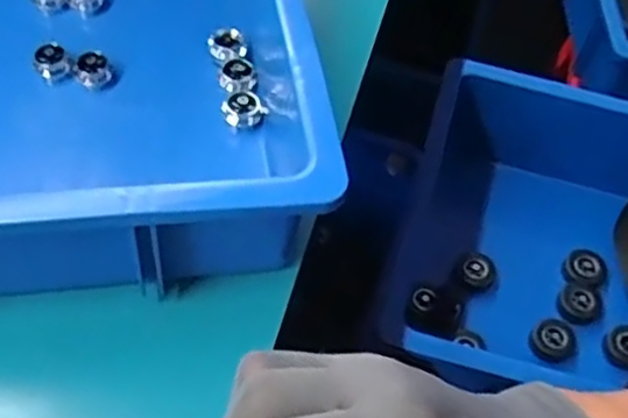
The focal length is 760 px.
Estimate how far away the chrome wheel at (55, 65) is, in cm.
49.3
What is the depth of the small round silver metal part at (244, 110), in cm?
48.2
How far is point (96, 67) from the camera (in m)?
0.482
